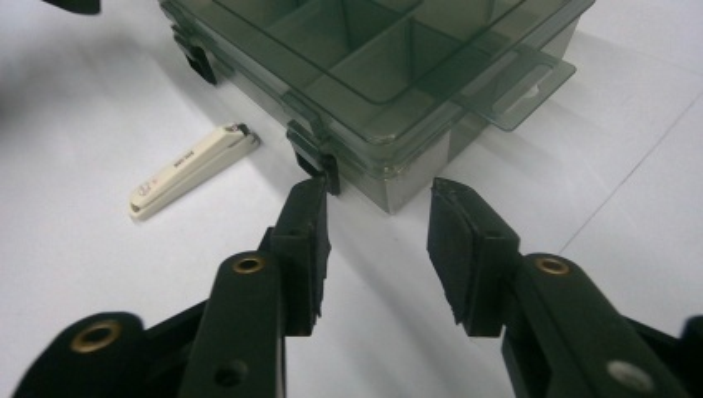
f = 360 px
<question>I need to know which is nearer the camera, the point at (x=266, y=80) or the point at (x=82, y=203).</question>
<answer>the point at (x=266, y=80)</answer>
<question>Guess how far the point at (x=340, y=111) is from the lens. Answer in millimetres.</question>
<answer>122 millimeters</answer>
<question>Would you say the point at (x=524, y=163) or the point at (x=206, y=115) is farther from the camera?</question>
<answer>the point at (x=206, y=115)</answer>
